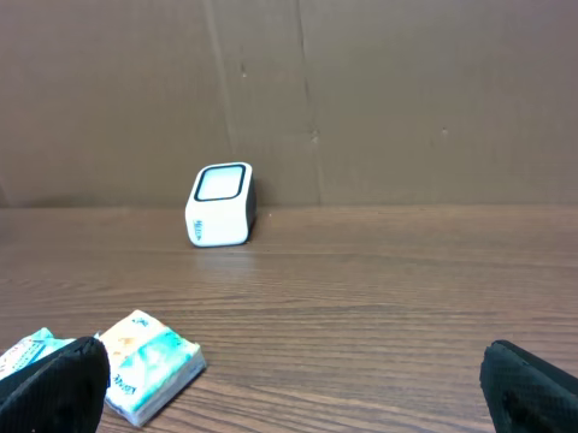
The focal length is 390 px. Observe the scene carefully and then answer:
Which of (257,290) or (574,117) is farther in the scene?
(574,117)

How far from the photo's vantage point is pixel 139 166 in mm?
753

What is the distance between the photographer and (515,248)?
46.2 centimetres

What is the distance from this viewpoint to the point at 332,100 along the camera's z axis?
584 mm

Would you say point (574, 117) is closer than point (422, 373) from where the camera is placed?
No

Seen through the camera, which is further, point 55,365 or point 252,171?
point 252,171

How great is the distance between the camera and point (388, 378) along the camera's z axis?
0.317 meters

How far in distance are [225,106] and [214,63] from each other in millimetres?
68

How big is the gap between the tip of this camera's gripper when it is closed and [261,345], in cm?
29.4

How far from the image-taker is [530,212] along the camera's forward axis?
1.769ft

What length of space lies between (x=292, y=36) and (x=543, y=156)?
39.3cm

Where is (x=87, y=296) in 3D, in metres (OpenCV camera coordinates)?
(-0.256, 0.102, 0.499)

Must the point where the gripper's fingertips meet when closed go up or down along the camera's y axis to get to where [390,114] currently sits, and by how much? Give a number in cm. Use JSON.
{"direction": "up", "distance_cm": 18.4}

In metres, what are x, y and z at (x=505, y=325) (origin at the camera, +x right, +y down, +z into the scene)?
(0.198, 0.100, 0.352)

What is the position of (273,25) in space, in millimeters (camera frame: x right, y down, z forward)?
(-21, -277, 564)

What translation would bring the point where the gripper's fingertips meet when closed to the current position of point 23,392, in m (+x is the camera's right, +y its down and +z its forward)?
(-0.048, -0.004, -0.027)

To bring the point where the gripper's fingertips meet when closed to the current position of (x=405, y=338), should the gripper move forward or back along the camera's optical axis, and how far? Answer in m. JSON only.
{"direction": "forward", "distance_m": 0.261}

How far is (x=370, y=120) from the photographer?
581 millimetres

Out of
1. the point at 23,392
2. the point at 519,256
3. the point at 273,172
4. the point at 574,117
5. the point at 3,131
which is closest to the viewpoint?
the point at 23,392

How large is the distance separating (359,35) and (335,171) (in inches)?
8.04

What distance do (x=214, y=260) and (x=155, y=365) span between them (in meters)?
0.223

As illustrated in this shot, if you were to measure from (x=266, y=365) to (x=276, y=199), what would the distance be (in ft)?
1.239

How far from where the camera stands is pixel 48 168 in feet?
2.731

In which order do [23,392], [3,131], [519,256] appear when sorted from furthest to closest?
[3,131]
[519,256]
[23,392]

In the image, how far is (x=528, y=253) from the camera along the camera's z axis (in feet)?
1.479

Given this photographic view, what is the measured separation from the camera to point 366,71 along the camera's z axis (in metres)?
0.553

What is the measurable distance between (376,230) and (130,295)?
0.336m
